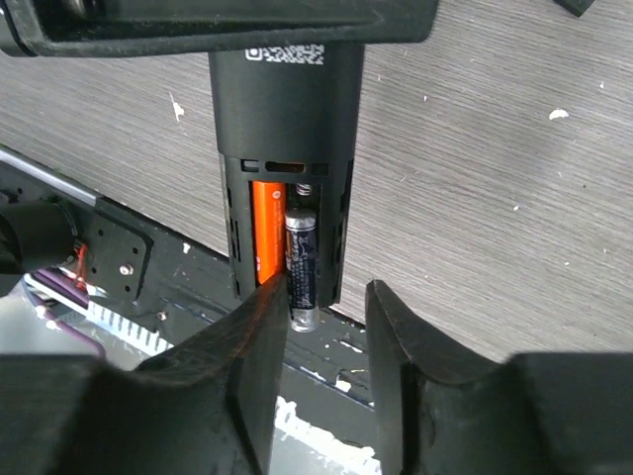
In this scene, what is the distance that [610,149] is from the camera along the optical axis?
9.93 inches

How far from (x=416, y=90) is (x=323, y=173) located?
19.2 centimetres

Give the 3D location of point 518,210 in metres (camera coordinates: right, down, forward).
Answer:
(0.135, -0.018, 0.278)

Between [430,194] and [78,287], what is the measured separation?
0.353 m

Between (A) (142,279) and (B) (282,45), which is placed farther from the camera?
(A) (142,279)

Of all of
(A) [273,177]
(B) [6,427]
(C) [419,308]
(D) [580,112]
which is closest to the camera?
(B) [6,427]

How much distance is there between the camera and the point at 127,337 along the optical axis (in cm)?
42.4

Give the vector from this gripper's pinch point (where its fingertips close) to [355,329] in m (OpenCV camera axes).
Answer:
(0.028, 0.055, 0.190)

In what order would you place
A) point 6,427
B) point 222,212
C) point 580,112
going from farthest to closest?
1. point 222,212
2. point 580,112
3. point 6,427

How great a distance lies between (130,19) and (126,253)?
338 millimetres

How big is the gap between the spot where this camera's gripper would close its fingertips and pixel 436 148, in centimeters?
17.8

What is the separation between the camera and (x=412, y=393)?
0.223ft

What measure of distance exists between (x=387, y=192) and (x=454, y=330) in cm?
11.3

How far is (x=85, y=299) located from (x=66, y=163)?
0.437 ft

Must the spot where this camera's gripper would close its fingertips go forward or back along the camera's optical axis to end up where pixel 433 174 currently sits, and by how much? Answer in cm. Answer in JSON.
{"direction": "forward", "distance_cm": 14.3}

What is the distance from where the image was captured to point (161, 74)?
35.0 centimetres

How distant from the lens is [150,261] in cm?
39.4

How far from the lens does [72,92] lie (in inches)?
15.13

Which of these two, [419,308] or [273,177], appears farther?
[419,308]

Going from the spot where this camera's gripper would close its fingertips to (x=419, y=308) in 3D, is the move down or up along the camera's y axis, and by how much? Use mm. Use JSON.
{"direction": "down", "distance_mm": 36}

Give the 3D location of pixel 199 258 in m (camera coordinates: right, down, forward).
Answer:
(-0.101, 0.018, 0.375)

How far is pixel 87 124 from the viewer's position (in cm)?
38.7

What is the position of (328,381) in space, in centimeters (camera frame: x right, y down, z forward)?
(1.1, 12.0, 35.6)

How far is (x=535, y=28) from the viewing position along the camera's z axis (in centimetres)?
25.2

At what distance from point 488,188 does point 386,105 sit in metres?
0.089

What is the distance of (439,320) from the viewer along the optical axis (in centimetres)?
31.4

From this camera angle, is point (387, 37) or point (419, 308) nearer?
point (387, 37)
